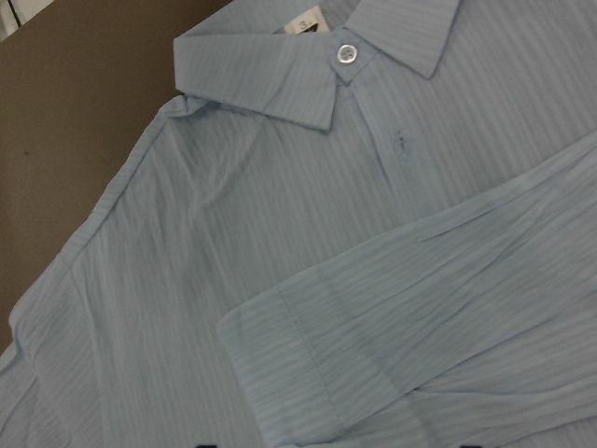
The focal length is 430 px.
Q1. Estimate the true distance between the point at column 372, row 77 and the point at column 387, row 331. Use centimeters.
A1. approx. 15.0 centimeters

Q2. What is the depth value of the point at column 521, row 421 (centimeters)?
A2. approx. 21.0 centimeters

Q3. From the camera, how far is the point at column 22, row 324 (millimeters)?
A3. approx. 339 millimeters

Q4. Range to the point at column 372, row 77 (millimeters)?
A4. approx. 259 millimeters

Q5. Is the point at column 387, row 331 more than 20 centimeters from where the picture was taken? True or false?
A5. true

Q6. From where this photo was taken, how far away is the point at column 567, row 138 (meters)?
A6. approx. 0.220 meters

